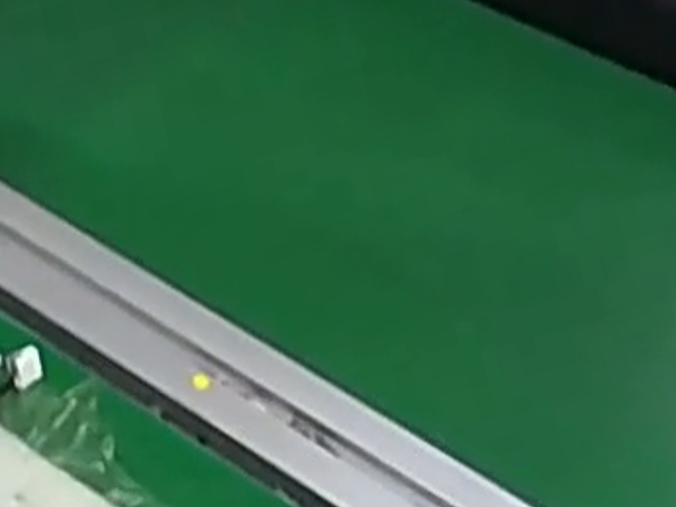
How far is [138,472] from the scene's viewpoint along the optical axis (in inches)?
17.50

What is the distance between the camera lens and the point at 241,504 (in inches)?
17.45

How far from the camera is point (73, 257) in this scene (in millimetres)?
497

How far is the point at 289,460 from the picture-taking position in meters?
0.455

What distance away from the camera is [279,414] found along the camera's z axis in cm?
46.8

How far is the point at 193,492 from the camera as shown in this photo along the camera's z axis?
1.455ft

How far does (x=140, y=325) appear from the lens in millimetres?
480

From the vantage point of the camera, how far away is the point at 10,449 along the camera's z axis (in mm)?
437
